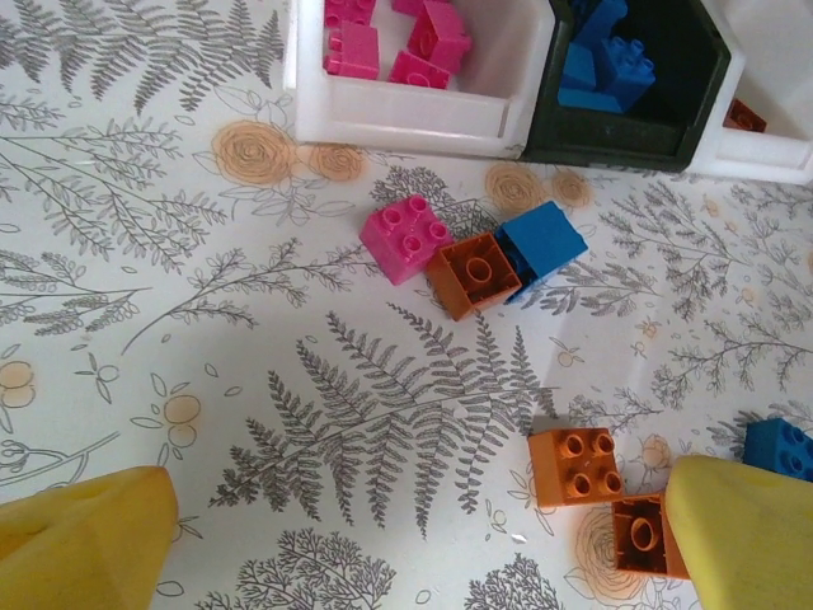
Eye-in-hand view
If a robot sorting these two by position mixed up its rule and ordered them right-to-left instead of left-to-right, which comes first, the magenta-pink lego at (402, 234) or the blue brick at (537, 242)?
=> the blue brick
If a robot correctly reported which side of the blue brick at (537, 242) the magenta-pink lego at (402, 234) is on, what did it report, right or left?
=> left
